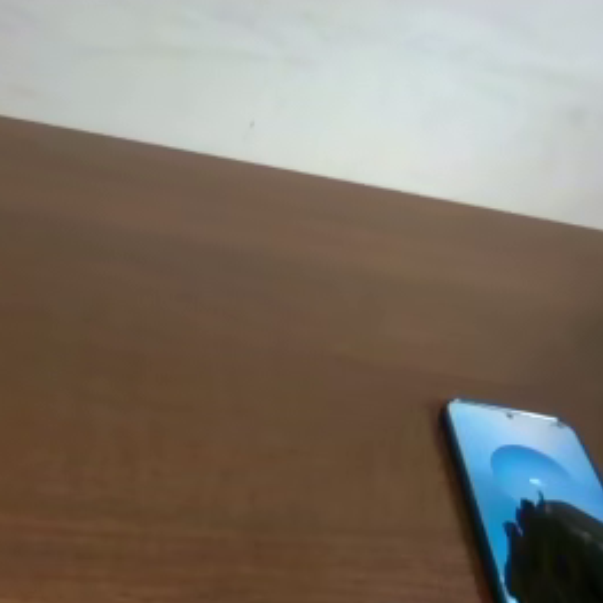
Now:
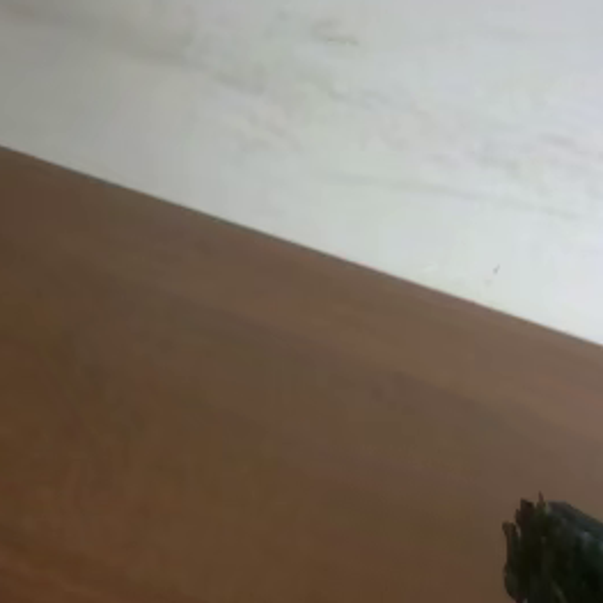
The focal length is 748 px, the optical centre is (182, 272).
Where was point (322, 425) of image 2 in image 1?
[81, 293]
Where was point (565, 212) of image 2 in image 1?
[301, 59]
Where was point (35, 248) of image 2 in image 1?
out of view
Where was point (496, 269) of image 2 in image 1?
[249, 123]
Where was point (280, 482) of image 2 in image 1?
[38, 352]
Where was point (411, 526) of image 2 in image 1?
[168, 369]
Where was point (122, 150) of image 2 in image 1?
out of view
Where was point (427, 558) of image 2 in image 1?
[183, 393]
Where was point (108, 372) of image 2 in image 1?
out of view
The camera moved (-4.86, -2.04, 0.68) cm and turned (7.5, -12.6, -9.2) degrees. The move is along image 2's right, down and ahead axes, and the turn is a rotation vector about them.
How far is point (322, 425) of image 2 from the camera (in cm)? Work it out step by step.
Match in image 1: (81, 293)
Lens distortion: small
Without the rotation = (81, 293) rotated by (-7.5, 12.6, 9.2) degrees = (236, 388)
Parallax in x = 236 - 322 = -86 px
Pixels from centre = 236 - 182 = 54 px
Depth = (focal length * move right - pixels from centre * move ahead) / parallax = (748 * (-4.86) - 54 * 0.68) / (-86) = (-3635.28 - 36.72) / (-86) = -3672 / (-86) = 42.7 cm
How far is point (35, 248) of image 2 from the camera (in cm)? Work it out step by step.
Match in image 1: out of view, so can't triangulate
Estimated depth: about 52.0 cm
